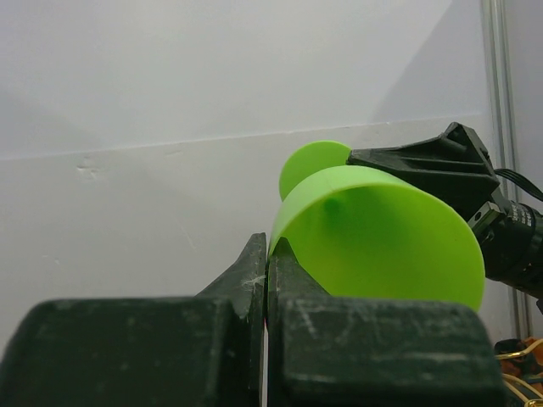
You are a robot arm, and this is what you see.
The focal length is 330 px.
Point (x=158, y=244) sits 0.512 m from the camera.
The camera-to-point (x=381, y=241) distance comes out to 0.160 m.
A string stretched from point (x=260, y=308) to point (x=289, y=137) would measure 0.527 m.
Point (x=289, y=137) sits 0.585 m from the camera.
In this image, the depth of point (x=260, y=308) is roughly 0.078 m.
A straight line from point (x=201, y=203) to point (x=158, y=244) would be 0.091 m long.
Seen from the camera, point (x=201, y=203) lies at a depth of 0.534 m.
